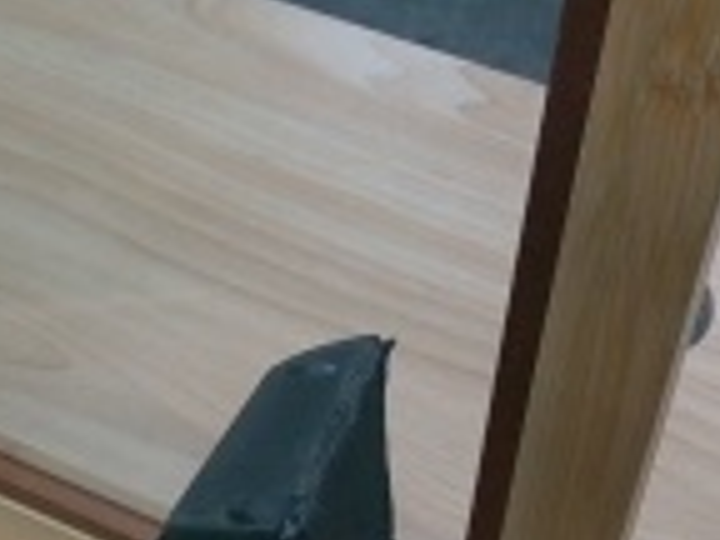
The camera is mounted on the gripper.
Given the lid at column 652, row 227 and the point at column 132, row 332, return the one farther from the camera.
point at column 132, row 332
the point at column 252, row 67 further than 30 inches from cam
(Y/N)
N.
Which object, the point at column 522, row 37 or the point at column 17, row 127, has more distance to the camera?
point at column 522, row 37
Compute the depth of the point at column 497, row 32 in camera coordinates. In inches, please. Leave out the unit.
59.2
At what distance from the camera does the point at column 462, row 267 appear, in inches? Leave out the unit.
14.4
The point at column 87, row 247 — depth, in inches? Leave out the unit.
15.3
